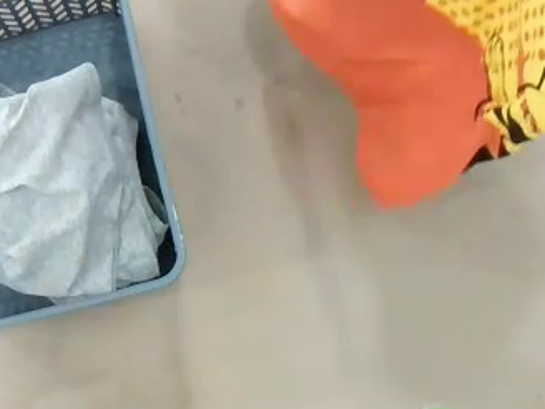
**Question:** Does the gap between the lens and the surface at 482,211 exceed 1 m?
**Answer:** nope

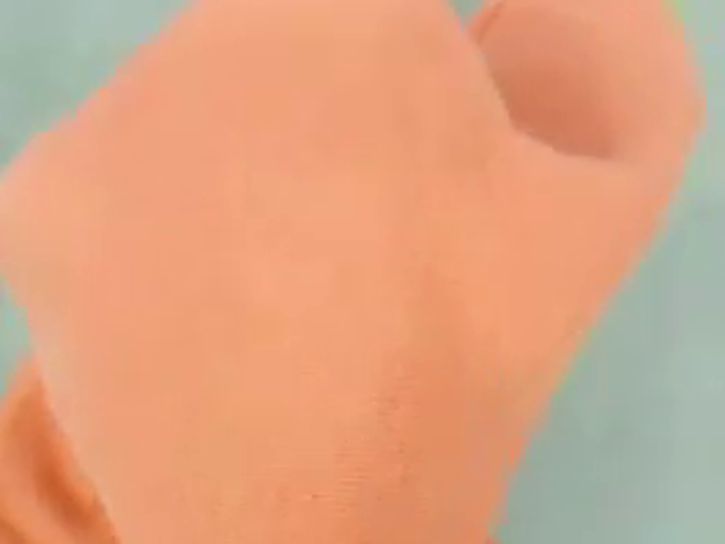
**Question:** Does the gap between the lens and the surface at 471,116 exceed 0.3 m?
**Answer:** nope

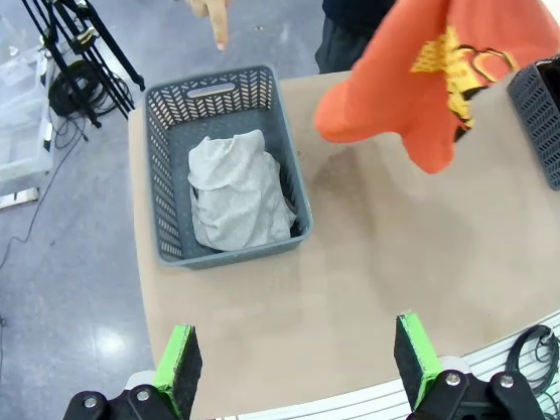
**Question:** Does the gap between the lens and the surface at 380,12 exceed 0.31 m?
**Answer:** yep

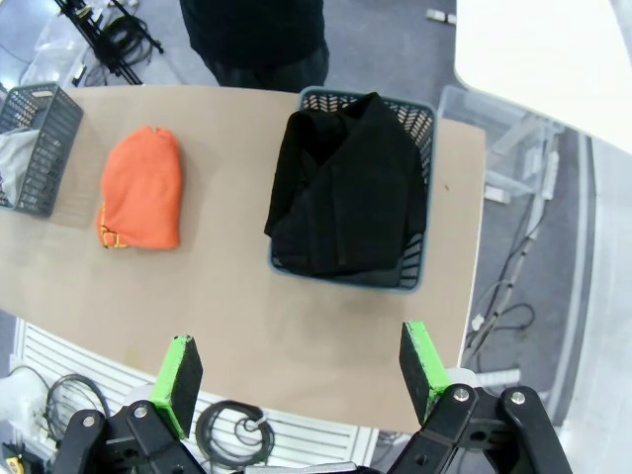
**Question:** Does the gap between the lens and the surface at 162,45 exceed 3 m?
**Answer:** nope

